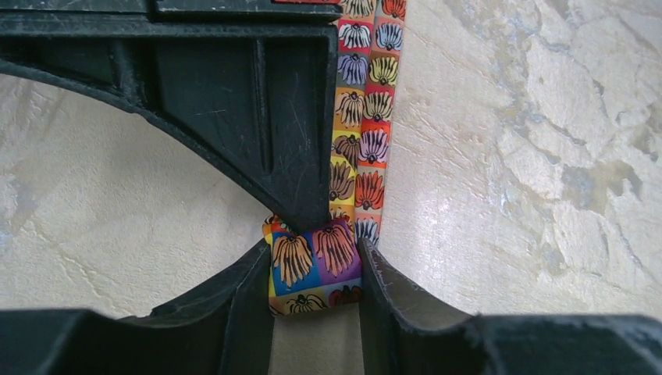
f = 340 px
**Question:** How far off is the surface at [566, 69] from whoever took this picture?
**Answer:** approx. 20.3 centimetres

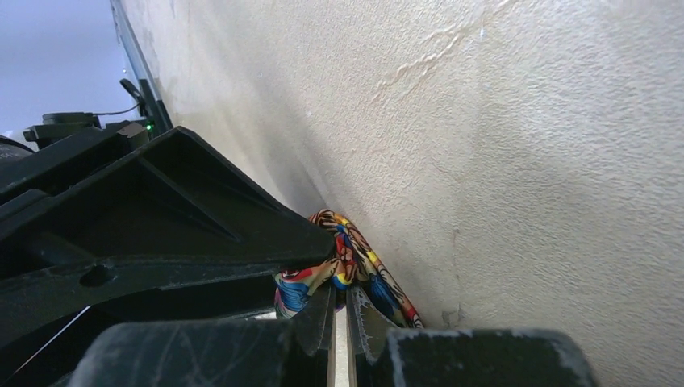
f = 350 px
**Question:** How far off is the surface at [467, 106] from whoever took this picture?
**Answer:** approx. 8.8 centimetres

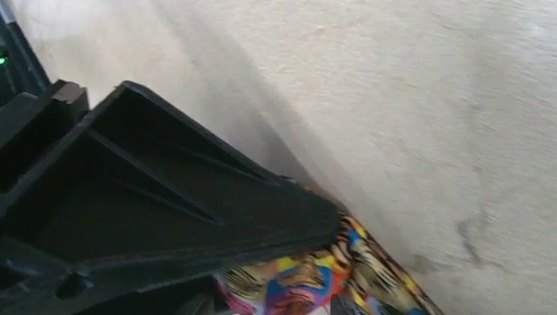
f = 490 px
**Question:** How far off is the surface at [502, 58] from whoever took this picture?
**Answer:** approx. 10.2 centimetres

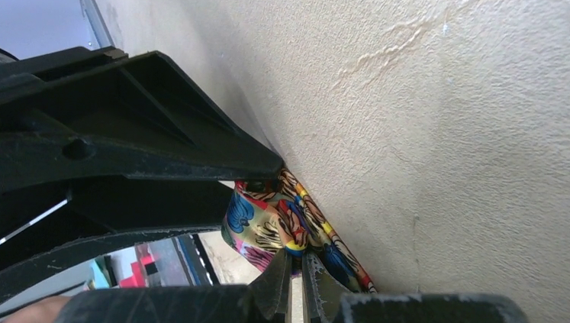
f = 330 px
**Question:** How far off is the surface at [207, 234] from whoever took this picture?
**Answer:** approx. 33.6 centimetres

